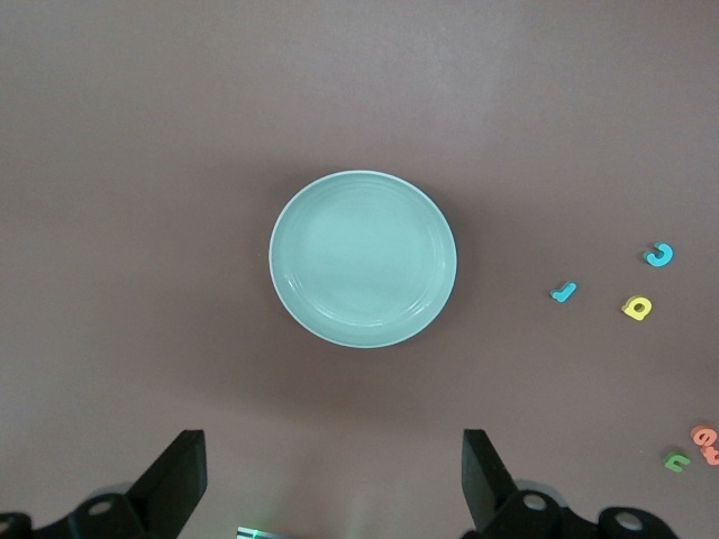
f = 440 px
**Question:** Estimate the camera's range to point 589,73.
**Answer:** About 0.40 m.

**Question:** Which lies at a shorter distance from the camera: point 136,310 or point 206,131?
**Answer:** Point 206,131.

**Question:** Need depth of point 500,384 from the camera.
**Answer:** About 0.52 m.

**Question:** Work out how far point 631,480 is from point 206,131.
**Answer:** About 0.66 m.

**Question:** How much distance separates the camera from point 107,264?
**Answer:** About 0.50 m.

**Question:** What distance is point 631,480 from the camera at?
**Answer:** About 0.56 m.

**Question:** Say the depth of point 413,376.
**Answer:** About 0.53 m.

